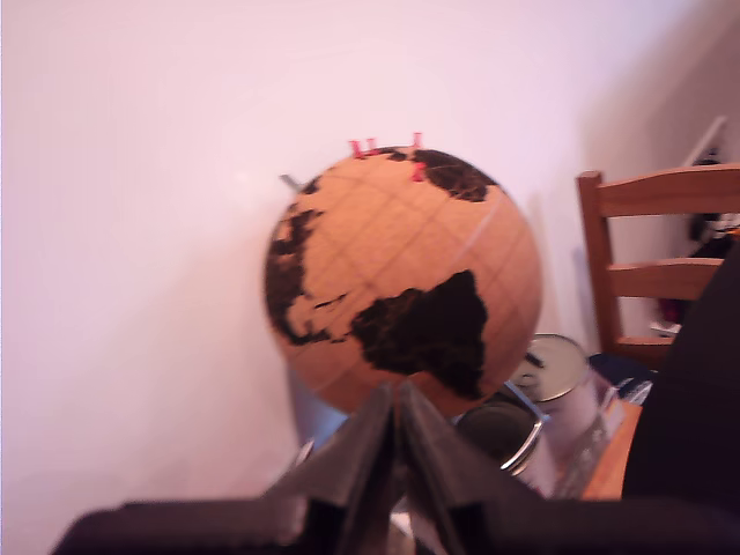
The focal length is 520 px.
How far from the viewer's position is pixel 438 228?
36.8 centimetres

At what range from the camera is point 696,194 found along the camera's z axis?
67.6cm

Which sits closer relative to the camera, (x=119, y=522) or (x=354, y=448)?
(x=119, y=522)

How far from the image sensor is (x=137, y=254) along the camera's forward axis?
1.502ft

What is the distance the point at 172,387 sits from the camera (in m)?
0.493

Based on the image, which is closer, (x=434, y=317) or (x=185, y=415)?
(x=434, y=317)

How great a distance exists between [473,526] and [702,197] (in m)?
0.748

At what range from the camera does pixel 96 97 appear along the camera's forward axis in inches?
16.64

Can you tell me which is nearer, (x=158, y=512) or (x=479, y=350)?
(x=158, y=512)

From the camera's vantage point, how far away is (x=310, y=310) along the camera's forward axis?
0.392m

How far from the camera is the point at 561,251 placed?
874mm

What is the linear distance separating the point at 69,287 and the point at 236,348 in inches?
6.33

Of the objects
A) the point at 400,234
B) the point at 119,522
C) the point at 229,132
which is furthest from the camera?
the point at 229,132

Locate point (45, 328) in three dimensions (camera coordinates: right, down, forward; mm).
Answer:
(-264, 42, 422)

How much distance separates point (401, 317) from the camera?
14.54 inches

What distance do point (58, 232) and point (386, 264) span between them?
0.267 meters

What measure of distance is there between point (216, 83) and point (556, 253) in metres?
0.605

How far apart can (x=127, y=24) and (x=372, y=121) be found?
259 millimetres

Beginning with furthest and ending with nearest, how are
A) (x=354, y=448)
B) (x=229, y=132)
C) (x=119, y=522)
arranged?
(x=229, y=132)
(x=354, y=448)
(x=119, y=522)

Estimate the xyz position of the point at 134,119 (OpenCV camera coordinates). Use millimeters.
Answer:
(-201, -132, 441)

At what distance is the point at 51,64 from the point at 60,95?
0.077ft

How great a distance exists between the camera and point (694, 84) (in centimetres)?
110.2

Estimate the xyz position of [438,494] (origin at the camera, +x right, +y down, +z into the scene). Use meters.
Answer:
(0.010, 0.034, 0.081)
